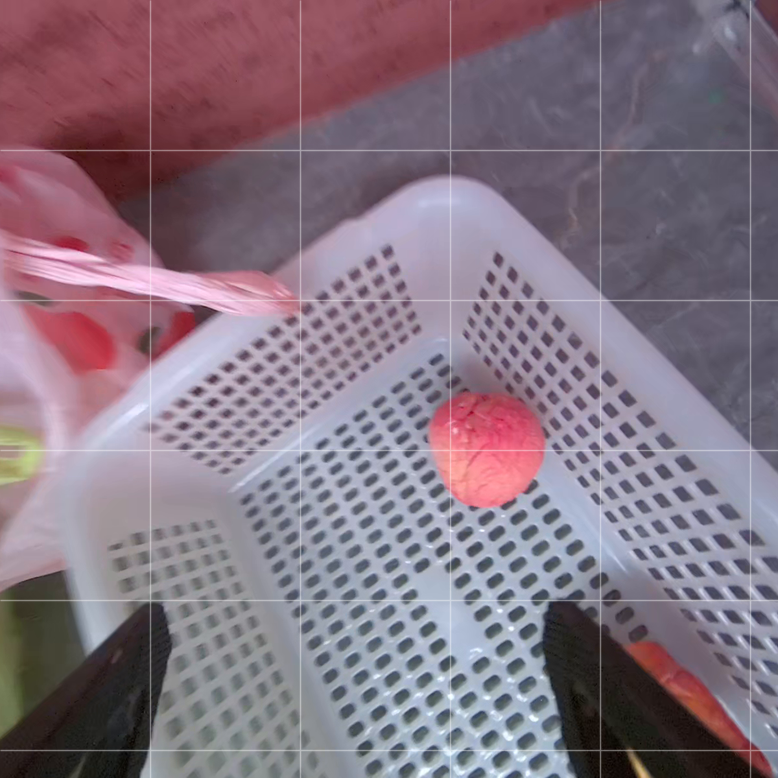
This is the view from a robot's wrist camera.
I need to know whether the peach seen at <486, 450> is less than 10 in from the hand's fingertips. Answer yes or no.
Yes

